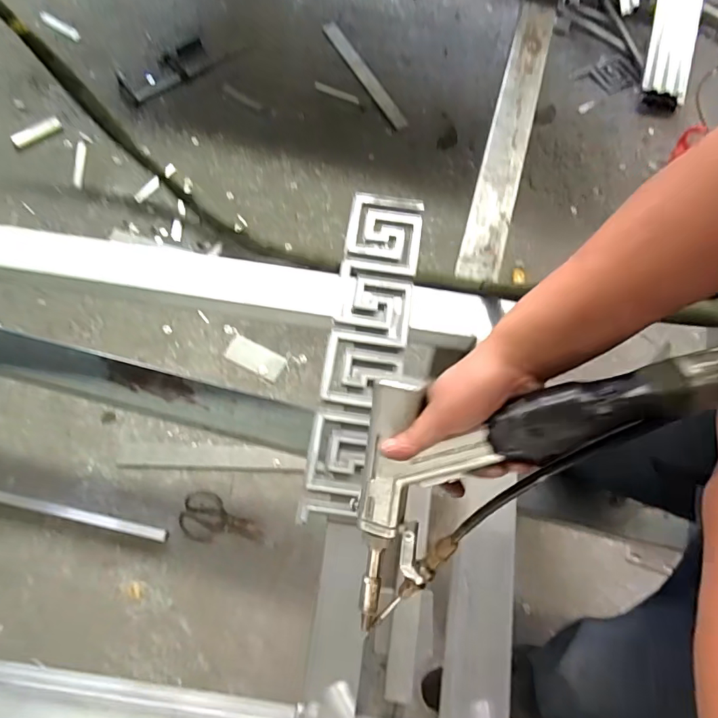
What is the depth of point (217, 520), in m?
1.119
